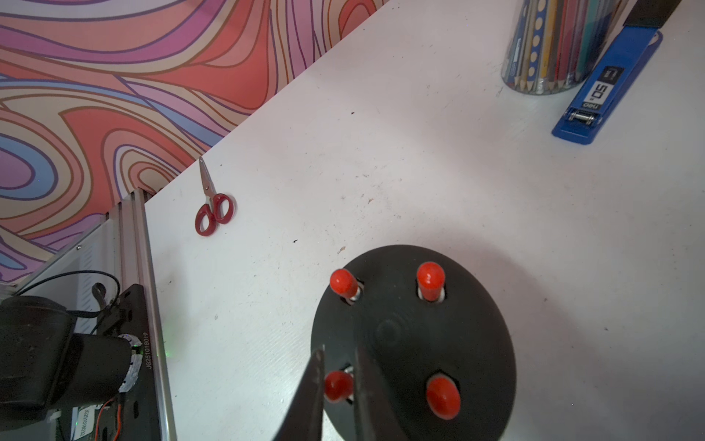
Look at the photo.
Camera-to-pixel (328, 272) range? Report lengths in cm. ~27.2 cm
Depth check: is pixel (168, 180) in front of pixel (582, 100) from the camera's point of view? nope
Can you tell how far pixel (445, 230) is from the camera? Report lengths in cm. ~24.9 cm
